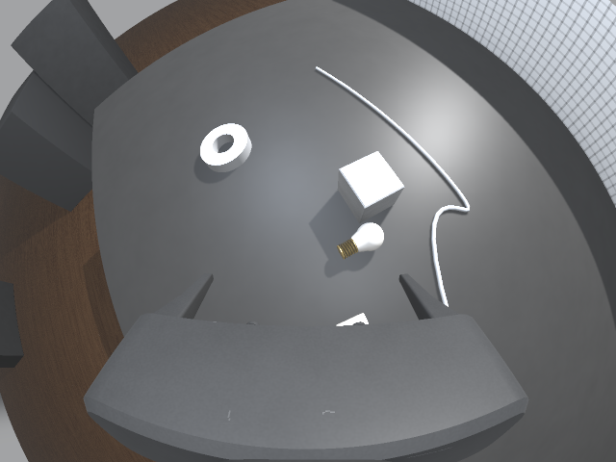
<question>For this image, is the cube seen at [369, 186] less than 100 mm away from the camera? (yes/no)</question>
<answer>No</answer>
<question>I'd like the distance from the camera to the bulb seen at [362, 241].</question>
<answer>242 mm</answer>
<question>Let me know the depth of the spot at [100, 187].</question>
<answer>334 mm</answer>
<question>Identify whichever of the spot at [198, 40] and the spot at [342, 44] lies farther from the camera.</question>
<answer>The spot at [198, 40]</answer>
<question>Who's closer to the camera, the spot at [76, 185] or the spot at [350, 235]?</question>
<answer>The spot at [350, 235]</answer>
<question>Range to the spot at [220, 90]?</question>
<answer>362 mm</answer>
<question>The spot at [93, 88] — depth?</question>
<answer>982 mm</answer>
